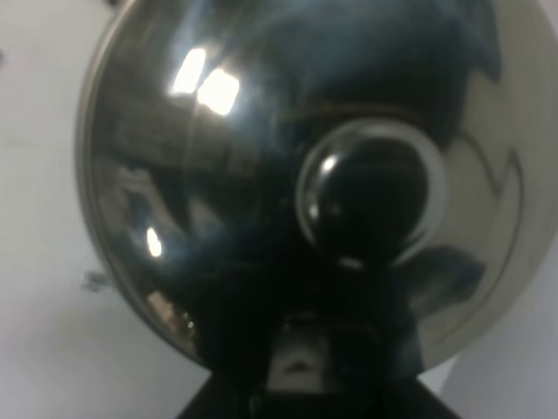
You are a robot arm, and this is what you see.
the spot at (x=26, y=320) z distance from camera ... 0.208 metres
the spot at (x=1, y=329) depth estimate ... 0.204 metres
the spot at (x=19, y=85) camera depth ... 0.177 metres
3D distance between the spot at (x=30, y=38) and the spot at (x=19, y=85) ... 0.016 metres
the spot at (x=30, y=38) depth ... 0.174 metres
